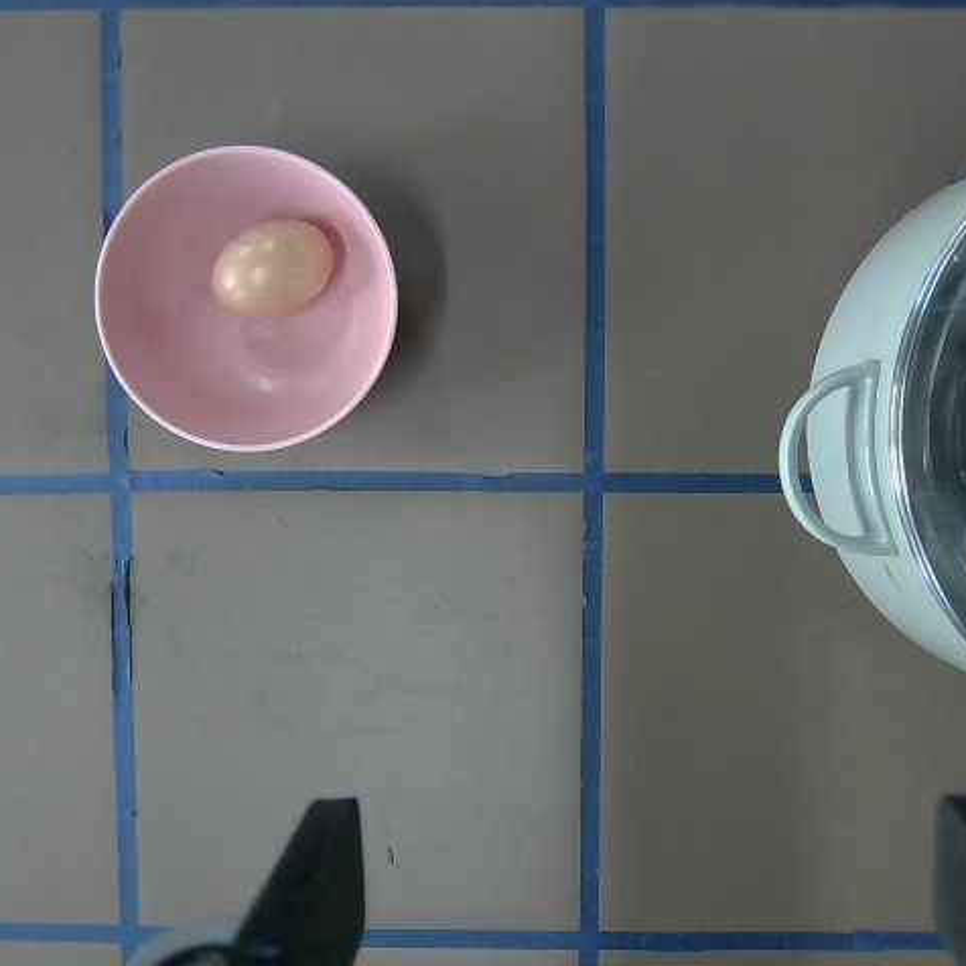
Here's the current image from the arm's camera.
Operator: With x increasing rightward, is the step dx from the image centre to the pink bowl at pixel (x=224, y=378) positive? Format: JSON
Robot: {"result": "no"}
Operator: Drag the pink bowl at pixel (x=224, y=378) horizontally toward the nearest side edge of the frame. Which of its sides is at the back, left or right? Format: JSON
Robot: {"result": "right"}
